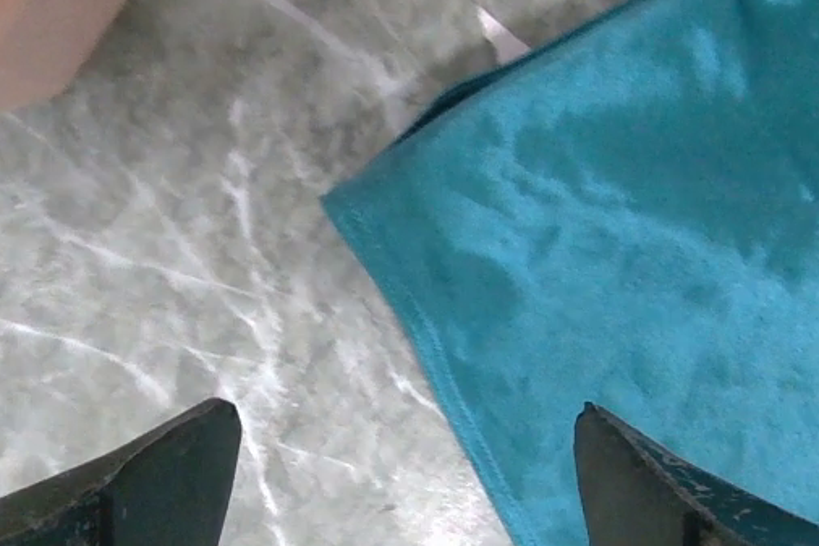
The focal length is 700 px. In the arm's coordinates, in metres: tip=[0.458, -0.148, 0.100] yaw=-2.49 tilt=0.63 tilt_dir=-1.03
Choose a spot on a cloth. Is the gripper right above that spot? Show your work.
Cloth: pixel (745, 226)
Where the gripper would land: (394, 318)
Error right in the image ≈ 0.118 m
Error up in the image ≈ 0.031 m
Image right, in the arm's axes = (cos(yaw), sin(yaw)) = (cos(-2.49), sin(-2.49)) = (-0.795, -0.606)
Image up, in the arm's axes = (-sin(yaw), cos(yaw)) = (0.606, -0.795)
Move = error right × image right + error up × image up = 0.118 × (-0.795, -0.606) + 0.031 × (0.606, -0.795) = (-0.075, -0.096) m
Goal = tip + move = (0.458, -0.148) + (-0.075, -0.096) = (0.383, -0.244) m
Length of the move = √((-0.075)² + (-0.096)²) = 0.122 m
Lined up (within 0.02 m)? 0.122 ≥ 0.02, so no
